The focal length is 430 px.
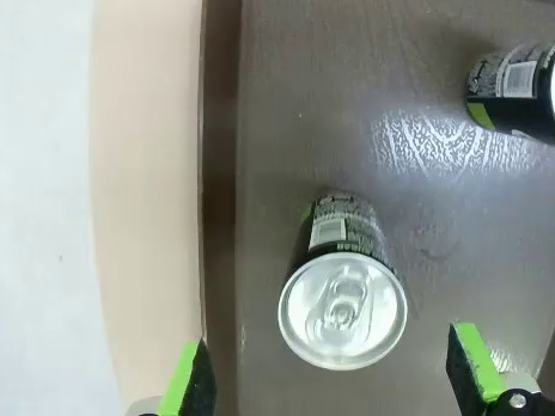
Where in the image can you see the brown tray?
[288,98]

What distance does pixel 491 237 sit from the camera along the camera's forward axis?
27.3 cm

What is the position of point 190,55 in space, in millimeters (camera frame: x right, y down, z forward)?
(-57, -99, 267)

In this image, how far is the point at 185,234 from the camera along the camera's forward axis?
0.301m

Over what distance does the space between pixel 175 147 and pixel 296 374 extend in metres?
0.192

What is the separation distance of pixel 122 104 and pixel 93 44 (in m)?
0.050

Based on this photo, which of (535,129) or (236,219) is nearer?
(535,129)

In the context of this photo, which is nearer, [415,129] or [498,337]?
[415,129]

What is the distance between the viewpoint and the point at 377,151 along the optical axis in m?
0.267

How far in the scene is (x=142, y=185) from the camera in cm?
29.5

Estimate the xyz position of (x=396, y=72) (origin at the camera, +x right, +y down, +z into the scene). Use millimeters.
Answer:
(73, -85, 253)

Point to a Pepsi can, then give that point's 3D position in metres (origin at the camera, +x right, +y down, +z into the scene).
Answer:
(343, 306), at (0.026, 0.040, 0.169)

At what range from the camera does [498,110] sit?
0.651 ft

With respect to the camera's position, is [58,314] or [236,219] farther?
[58,314]

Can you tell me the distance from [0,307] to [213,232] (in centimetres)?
24.9

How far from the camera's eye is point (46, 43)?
27.6cm

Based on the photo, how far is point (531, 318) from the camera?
0.937ft

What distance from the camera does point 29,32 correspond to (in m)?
0.275

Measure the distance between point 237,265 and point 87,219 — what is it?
0.395 feet
